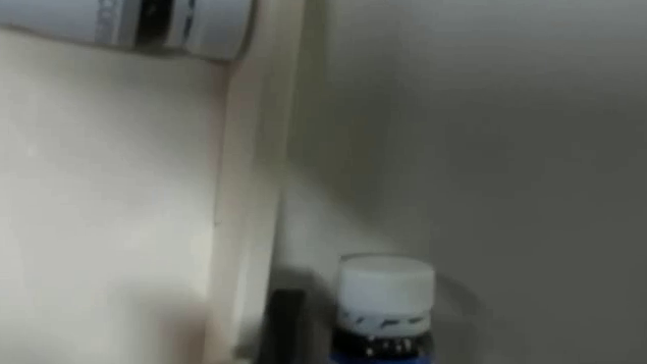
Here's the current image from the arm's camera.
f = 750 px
Q: Estimate, in the real 3D scene, the distance from the cylindrical bottle at x=382, y=358 to pixel x=125, y=76. [mm] Number only.
A: 80
Q: Quick one: depth of pixel x=81, y=262? [mm] Number only.
A: 159
Q: camera to pixel x=427, y=40 distance pls
[mm] Number only.
A: 178
Q: Estimate the distance from the camera to the cylindrical bottle at x=382, y=358. [mm] Number only.
A: 162
